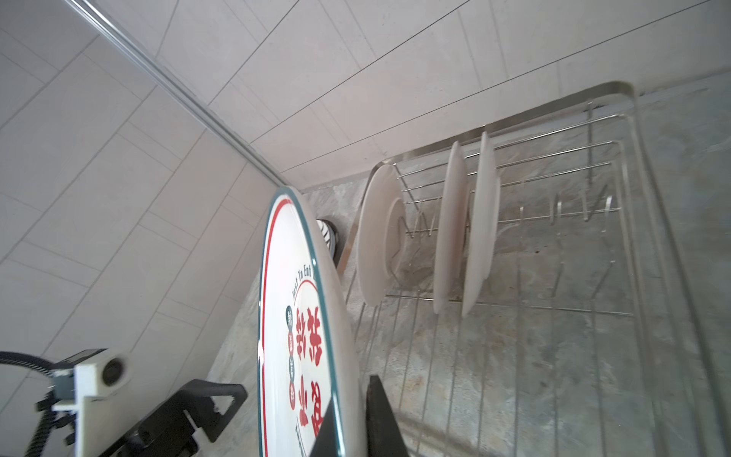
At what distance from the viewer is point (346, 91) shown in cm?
51.6

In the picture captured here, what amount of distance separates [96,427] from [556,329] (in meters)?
0.45

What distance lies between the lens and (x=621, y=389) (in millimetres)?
225

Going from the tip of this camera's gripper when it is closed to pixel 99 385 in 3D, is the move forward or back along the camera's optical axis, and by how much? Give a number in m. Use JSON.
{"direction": "forward", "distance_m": 0.125}

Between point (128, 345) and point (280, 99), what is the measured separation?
0.65 m

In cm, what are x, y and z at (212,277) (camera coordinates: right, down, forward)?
(-39.9, 8.2, 73.4)

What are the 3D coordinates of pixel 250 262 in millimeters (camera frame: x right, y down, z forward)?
(-320, 47, 811)

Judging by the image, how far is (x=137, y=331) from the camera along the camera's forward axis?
24.19 inches

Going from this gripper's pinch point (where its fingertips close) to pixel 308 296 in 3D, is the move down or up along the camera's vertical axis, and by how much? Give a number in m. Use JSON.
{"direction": "up", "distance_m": 0.024}

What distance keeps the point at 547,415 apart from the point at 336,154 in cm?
62.1

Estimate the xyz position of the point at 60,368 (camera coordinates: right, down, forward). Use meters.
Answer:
(-0.252, 0.097, 0.220)

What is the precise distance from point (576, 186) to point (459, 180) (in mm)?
210

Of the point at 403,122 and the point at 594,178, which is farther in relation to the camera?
the point at 403,122

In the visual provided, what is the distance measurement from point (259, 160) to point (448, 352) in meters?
0.74

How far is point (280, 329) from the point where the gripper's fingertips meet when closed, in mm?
121

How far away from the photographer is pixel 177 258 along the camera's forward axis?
0.68 meters

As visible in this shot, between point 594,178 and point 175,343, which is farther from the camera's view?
point 175,343

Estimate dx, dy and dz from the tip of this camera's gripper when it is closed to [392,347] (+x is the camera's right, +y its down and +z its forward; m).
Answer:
(0.061, 0.089, 0.286)

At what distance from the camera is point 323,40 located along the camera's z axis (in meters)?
0.45

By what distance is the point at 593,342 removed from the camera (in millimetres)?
249

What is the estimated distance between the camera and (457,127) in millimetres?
493

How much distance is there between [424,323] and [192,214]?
660mm

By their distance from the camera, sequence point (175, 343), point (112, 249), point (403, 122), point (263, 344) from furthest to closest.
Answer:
point (175, 343)
point (112, 249)
point (403, 122)
point (263, 344)

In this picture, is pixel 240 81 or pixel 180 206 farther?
pixel 180 206

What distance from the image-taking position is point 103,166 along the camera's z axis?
0.58 metres

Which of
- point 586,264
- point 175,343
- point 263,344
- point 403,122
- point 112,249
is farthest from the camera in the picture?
point 175,343

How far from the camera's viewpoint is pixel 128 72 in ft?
2.00
